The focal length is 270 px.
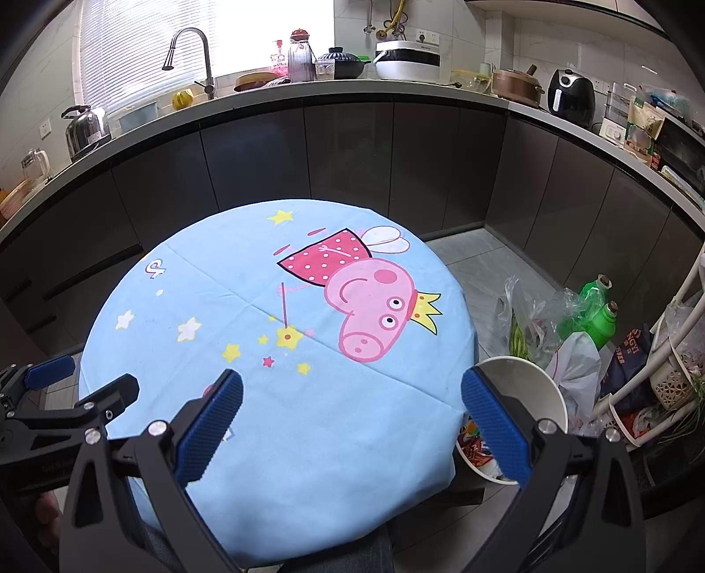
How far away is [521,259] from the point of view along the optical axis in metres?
1.277

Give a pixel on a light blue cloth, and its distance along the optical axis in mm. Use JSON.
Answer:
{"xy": [247, 309], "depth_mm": 311}

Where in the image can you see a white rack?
(661, 366)

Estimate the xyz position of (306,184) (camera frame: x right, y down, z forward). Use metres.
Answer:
(-0.166, -0.390, 0.904)

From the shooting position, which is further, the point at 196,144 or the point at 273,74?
the point at 273,74

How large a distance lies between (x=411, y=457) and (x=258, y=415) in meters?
0.139

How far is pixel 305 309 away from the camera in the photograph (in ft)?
1.014

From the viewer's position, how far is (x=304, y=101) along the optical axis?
0.699 metres

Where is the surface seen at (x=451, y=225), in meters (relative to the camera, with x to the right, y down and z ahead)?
(0.527, -0.363, 1.363)

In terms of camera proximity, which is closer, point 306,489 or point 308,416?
point 306,489

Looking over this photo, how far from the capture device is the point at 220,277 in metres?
0.355

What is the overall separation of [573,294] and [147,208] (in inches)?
57.68

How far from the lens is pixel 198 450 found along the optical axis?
67 mm

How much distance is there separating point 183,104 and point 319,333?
4.071ft

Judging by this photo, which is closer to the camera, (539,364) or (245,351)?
(245,351)

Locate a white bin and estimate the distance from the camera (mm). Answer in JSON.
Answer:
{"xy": [529, 368], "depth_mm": 344}

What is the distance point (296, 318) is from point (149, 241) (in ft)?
2.755

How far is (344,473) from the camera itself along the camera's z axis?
18.2 centimetres

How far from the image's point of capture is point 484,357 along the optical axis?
0.883m

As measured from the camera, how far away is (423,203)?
46.61 inches
